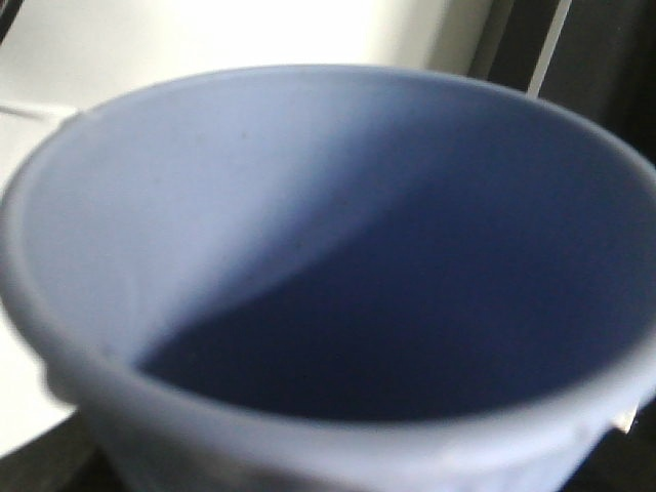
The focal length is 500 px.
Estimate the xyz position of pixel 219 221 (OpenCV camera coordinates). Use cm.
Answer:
(-2.3, -0.3, 10.9)

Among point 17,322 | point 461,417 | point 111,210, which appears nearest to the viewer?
point 17,322

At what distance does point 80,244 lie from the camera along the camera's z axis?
81 millimetres

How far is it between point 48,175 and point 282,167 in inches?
1.84

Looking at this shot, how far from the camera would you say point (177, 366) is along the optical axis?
0.354 feet

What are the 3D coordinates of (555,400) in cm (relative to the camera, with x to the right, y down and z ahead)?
(2.6, 1.9, 5.8)

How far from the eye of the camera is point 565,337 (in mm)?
90

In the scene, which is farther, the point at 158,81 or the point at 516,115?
the point at 158,81

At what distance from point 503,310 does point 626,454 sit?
38 millimetres

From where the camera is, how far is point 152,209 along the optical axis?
0.317 feet

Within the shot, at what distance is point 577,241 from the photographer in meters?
0.090

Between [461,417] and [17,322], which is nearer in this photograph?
[17,322]

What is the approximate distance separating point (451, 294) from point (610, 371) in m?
0.055

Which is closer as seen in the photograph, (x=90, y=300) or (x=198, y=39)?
(x=90, y=300)

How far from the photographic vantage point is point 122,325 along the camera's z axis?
9.0 cm

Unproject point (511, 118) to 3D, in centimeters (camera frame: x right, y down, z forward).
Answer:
(3.7, -2.3, 10.1)

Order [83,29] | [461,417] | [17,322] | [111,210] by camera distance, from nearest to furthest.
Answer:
1. [17,322]
2. [111,210]
3. [461,417]
4. [83,29]

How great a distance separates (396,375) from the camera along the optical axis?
12.6cm

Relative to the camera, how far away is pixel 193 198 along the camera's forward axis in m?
0.103

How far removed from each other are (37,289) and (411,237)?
7.8cm

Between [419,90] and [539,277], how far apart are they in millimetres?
45

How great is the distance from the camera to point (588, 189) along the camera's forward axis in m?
0.090

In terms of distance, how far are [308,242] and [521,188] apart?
0.159ft
